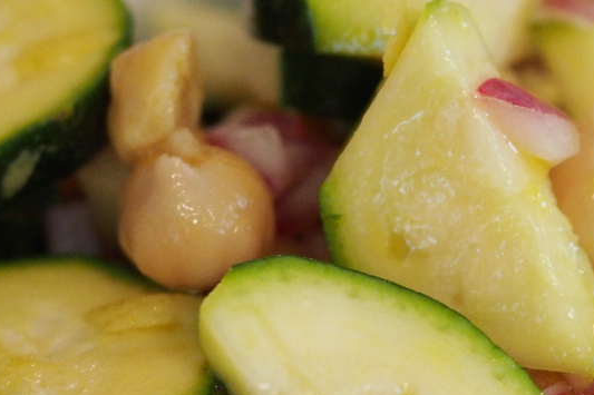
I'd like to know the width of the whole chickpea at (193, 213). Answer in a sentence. It's about 1.1 cm across.
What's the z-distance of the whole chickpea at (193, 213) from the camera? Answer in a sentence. It's 13.5 cm away.
